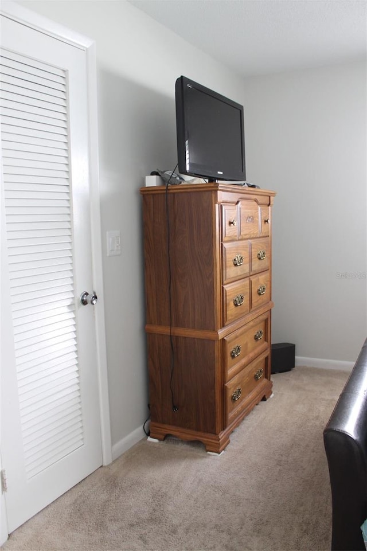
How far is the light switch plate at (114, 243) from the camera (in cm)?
254.3
